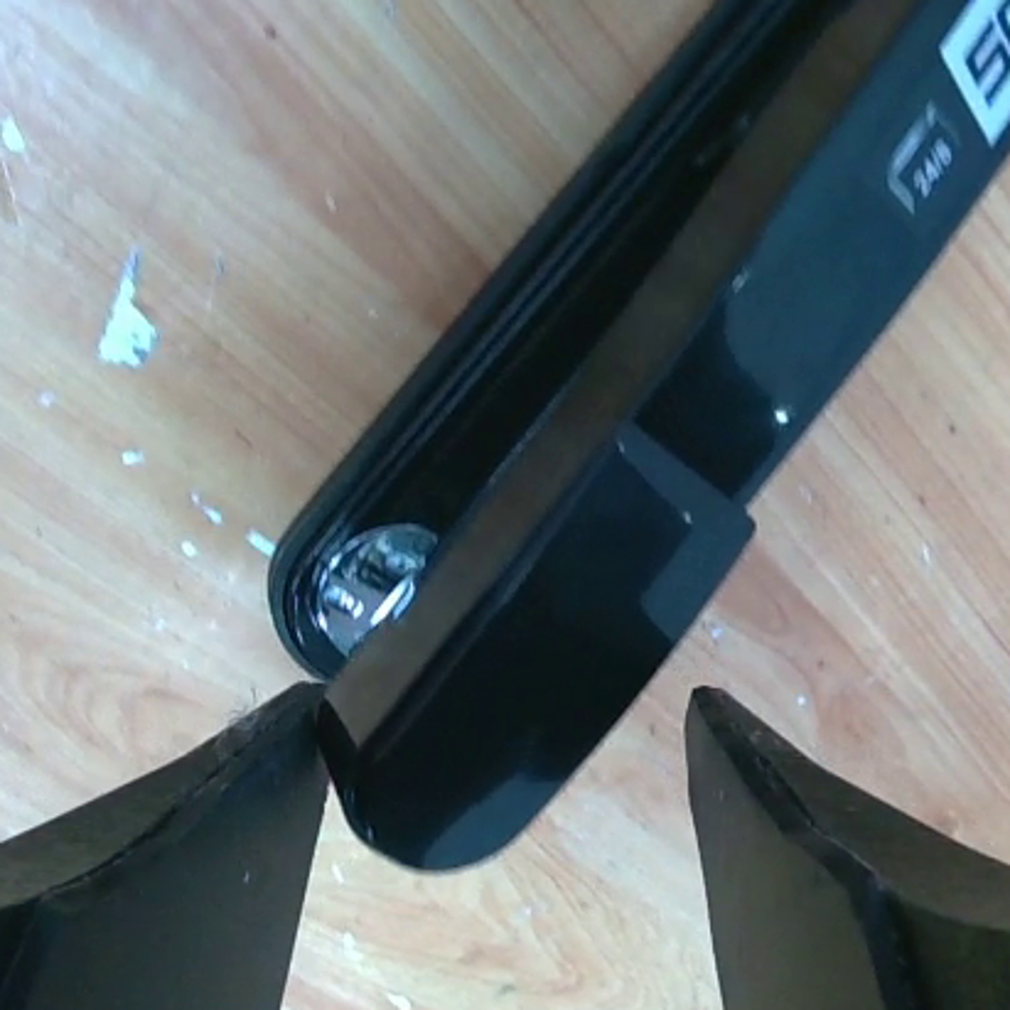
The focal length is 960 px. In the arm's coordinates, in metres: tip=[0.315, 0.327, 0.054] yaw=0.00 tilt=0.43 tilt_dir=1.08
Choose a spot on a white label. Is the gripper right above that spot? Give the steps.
White label: at (1001, 47)
Spot straight below the gripper: (507, 709)
Offset right in the image ≈ 0.058 m
Offset up in the image ≈ 0.091 m
Image right, in the arm's axes = (cos(yaw), sin(yaw)) = (cos(0.00), sin(0.00)) = (1.000, 0.000)
Image up, in the arm's axes = (-sin(yaw), cos(yaw)) = (0.000, 1.000)
Move = offset right * image right + offset up * image up = 0.058 * (1.000, 0.000) + 0.091 * (0.000, 1.000) = (0.058, 0.091) m
New position = tip + move = (0.315, 0.327) + (0.058, 0.091) = (0.373, 0.418) m
Distance to move = sqrt(0.058^2 + 0.091^2) = 0.108 m
Lined up (within 0.02 m)? 0.108 >= 0.02, so no
